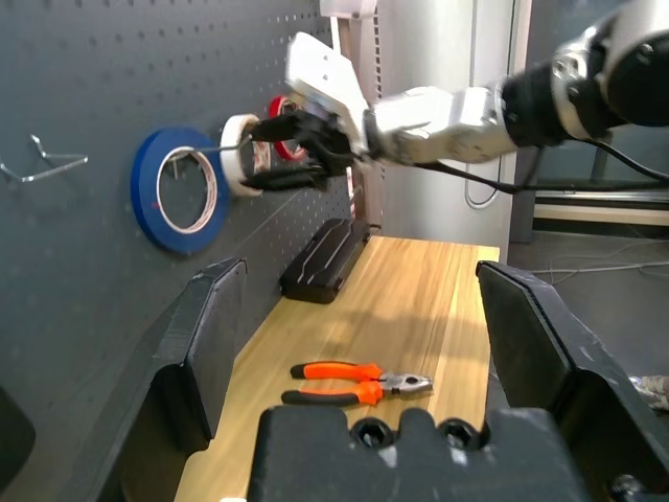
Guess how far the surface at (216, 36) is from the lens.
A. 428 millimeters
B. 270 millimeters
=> A
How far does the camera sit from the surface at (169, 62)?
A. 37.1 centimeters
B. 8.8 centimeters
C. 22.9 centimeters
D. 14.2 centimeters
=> A
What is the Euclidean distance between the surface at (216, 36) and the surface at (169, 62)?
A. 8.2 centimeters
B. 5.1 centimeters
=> A
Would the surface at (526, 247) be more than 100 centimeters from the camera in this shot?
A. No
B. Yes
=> B
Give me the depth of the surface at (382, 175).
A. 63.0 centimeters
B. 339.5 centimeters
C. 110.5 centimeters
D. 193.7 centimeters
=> C
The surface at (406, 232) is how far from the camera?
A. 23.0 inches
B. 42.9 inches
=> B
